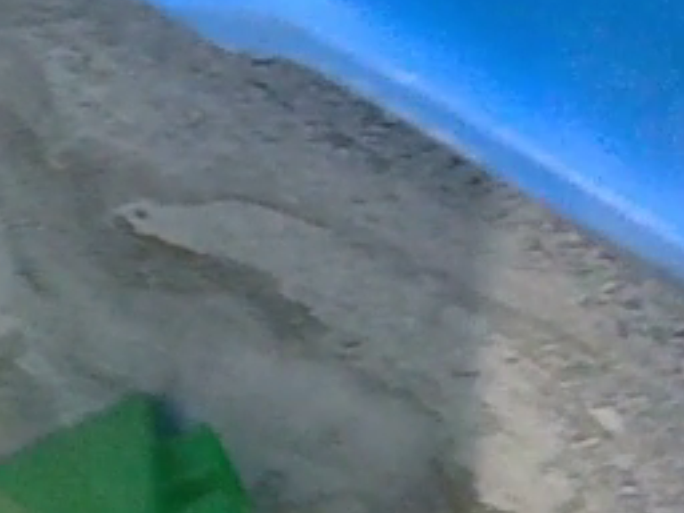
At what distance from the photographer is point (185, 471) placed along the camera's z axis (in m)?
0.086

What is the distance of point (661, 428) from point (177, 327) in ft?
0.162

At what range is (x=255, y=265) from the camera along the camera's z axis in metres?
0.098

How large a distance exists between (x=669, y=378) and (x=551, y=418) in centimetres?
1.2

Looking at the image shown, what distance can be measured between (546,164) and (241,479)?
66 mm

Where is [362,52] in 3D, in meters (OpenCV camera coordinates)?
(0.001, -0.008, 0.042)

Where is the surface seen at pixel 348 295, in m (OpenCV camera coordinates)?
(0.000, 0.004, 0.100)

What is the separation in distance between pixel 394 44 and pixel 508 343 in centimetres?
6.6

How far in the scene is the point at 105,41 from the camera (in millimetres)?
91

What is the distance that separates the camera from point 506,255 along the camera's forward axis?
0.335 ft

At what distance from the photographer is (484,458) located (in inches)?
4.15

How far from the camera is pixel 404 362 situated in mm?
102

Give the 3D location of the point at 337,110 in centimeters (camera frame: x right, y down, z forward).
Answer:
(-0.1, -1.3, 9.6)

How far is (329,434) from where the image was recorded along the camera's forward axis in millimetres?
102

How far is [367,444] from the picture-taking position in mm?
103

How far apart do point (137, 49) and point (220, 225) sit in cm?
1.8

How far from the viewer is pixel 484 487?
0.106 m

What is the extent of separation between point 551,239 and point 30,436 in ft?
0.174
